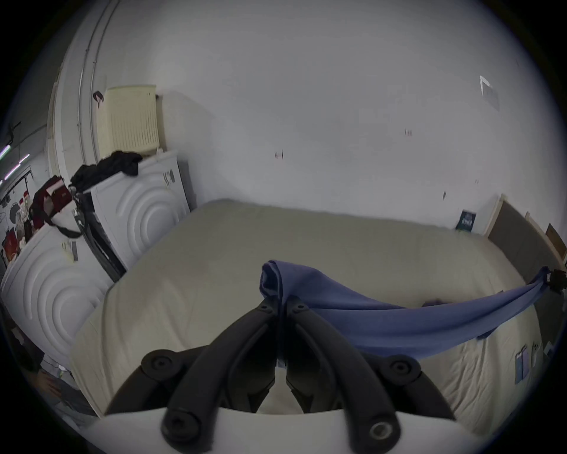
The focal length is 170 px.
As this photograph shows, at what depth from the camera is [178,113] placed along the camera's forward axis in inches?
29.32

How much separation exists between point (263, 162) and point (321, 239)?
1.651 ft

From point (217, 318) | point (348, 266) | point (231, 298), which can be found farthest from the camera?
point (348, 266)

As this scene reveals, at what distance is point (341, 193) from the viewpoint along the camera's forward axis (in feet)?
2.695

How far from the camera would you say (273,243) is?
60.4 cm

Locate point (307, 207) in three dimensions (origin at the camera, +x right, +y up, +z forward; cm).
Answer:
(12.7, 11.5, 91.0)

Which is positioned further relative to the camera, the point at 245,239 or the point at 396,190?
the point at 396,190

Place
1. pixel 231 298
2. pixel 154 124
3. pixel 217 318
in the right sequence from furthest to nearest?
pixel 154 124, pixel 231 298, pixel 217 318

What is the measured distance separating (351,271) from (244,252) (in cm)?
35.8

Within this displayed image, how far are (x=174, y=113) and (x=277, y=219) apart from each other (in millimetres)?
955

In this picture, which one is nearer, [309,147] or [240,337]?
[240,337]

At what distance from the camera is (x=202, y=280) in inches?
17.63

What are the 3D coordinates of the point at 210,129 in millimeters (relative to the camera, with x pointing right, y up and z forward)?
(-416, 555, 782)

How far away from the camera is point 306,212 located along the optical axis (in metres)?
0.801

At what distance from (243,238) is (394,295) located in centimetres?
54.8

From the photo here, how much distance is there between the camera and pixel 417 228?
2.234ft

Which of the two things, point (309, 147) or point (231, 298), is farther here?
point (309, 147)

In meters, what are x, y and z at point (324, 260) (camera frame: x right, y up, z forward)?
(0.131, -0.105, 0.528)

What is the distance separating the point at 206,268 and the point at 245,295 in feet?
0.566

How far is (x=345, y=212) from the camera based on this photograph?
0.872 meters

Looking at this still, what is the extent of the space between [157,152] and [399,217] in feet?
4.916

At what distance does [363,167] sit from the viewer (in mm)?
723

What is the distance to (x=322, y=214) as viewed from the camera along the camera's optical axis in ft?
2.591
